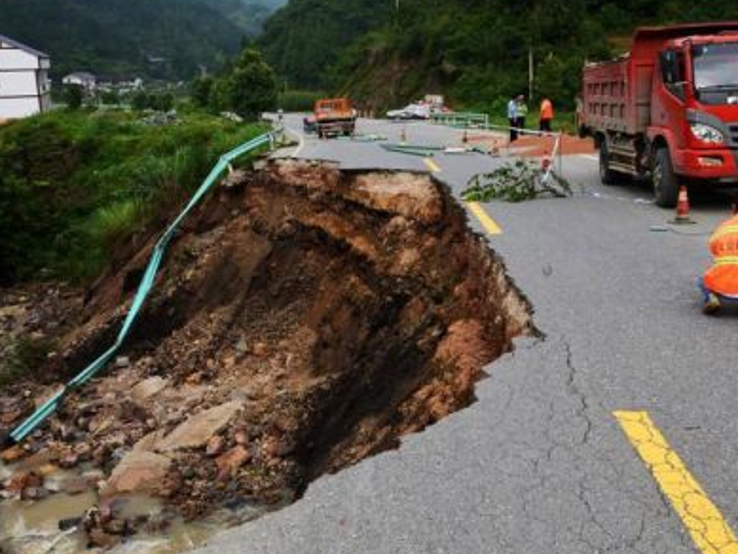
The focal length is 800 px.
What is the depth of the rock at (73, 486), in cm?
840.2
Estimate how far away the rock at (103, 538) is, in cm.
683.0
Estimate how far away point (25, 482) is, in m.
8.422
